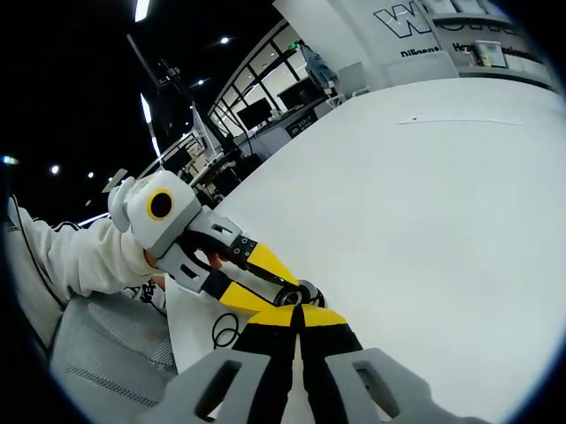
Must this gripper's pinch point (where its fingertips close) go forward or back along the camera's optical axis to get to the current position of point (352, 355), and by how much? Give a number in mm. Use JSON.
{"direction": "back", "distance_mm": 74}

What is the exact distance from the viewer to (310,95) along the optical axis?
200.1 cm

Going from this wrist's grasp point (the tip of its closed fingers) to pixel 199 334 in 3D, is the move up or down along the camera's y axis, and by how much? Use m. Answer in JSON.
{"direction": "down", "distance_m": 0.088}

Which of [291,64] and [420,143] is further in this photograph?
[291,64]

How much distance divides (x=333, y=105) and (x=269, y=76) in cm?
207.7

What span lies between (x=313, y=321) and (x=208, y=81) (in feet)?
15.422

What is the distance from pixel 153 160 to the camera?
4.000 meters

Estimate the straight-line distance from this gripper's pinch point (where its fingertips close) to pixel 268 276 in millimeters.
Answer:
39

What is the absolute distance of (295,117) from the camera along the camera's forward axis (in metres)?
1.883

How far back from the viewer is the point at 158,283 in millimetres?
718

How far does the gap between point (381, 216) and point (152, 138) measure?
491.6cm

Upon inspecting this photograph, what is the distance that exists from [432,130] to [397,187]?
17.1 centimetres

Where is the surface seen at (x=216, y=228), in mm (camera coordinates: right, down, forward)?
(-76, 11, 180)

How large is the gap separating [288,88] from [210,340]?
335.7 cm

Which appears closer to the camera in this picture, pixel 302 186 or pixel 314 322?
pixel 314 322

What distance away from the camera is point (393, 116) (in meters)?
0.361

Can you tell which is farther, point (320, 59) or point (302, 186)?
point (320, 59)

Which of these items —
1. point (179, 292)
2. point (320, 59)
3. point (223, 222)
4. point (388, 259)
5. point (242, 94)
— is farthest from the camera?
point (242, 94)

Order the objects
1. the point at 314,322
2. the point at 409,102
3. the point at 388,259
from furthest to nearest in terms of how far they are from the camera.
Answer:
the point at 409,102 → the point at 388,259 → the point at 314,322

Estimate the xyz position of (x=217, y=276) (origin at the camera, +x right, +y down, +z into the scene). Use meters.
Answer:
(-0.061, 0.050, 0.143)

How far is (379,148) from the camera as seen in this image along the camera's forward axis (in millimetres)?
279

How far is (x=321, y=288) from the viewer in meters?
0.156

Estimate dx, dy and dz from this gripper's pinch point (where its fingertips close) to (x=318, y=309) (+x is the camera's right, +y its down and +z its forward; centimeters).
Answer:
(1.2, -0.7, -2.5)

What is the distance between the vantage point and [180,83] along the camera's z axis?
53.5cm

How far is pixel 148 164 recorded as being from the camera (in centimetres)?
395.7

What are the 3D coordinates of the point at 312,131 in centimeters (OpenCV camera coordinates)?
(7.8, -31.7, 63.4)

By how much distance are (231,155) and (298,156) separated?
0.367 m
